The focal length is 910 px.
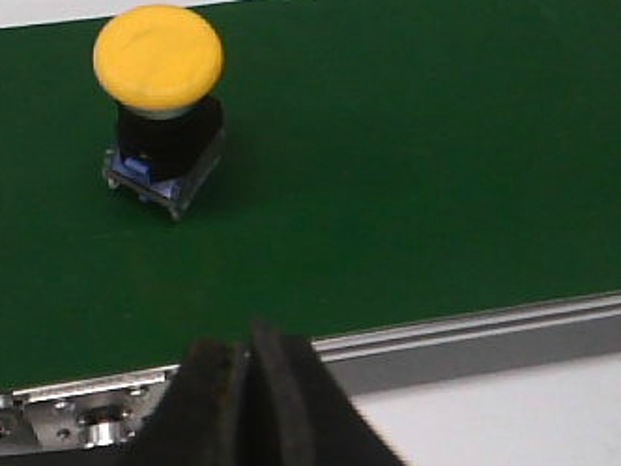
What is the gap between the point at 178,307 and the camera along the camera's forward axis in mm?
309

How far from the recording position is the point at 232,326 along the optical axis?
309 mm

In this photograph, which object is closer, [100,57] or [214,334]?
[100,57]

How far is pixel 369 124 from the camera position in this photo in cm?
34.9

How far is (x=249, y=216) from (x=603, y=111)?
144 mm

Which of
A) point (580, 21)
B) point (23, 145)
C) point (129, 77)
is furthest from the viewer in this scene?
point (580, 21)

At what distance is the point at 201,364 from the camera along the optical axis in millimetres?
111

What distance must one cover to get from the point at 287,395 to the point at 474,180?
253 mm

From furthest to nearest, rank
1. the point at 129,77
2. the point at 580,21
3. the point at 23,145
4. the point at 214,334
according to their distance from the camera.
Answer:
the point at 580,21, the point at 23,145, the point at 214,334, the point at 129,77

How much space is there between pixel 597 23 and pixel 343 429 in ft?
1.070

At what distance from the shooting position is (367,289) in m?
0.319

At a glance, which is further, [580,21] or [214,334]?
[580,21]

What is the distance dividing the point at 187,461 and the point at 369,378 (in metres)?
0.273

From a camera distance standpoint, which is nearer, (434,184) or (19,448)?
(19,448)

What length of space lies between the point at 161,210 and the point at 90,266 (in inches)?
1.27

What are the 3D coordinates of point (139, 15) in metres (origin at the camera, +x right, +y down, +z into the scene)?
(-0.050, -0.064, 0.263)

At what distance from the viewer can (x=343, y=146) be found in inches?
13.51

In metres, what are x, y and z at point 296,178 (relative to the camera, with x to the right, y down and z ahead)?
(-0.005, -0.020, 0.335)

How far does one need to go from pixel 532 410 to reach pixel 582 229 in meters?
0.083

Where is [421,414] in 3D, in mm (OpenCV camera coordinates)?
(44, 72, 374)

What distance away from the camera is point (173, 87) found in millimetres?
257

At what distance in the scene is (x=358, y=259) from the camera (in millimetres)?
324

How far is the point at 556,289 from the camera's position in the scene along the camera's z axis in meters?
0.326
